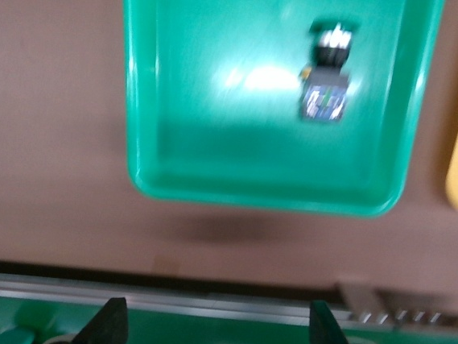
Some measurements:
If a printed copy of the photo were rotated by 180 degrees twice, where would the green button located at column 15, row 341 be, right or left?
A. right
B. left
B
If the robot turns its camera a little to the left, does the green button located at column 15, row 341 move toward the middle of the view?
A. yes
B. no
A
